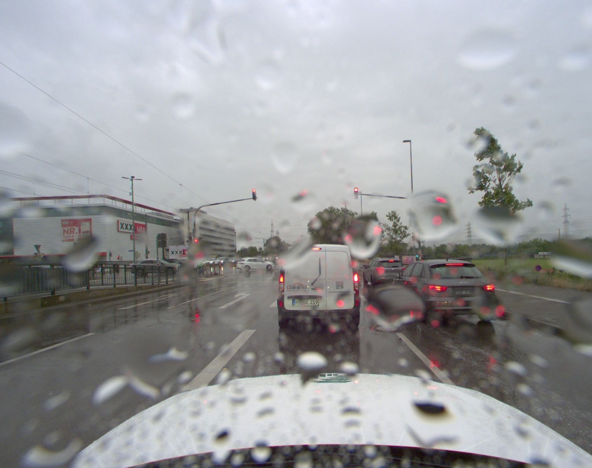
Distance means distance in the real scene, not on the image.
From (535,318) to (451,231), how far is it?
670 inches

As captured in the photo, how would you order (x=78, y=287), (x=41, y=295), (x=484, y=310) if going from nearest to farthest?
(x=484, y=310), (x=41, y=295), (x=78, y=287)

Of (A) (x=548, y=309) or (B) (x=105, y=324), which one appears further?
(B) (x=105, y=324)

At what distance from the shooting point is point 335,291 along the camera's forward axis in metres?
6.17

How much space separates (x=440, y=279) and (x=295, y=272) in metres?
3.10

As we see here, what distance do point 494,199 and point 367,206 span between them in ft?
29.7

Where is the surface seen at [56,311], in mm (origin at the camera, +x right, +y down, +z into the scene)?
(-6853, 2240, 9462)

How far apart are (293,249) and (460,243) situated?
64.0 feet

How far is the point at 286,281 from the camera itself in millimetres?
6317

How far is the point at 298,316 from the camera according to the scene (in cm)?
611

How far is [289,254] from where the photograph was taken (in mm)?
6372

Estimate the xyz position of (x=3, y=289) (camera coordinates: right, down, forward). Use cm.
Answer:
(-762, 148, 876)

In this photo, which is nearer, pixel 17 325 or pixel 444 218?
pixel 17 325

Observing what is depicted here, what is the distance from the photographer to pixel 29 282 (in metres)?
9.54

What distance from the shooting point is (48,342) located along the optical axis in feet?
32.4

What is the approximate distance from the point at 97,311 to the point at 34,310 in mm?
2710

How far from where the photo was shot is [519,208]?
1497cm

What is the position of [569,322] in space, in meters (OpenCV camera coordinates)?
(5.49, 1.73, 5.64)

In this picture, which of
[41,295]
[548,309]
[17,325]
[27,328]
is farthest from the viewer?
[41,295]

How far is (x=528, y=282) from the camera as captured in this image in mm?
12028

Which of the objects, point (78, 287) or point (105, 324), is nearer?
point (78, 287)

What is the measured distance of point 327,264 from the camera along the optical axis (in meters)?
6.24

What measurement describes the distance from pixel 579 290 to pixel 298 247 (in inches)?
385
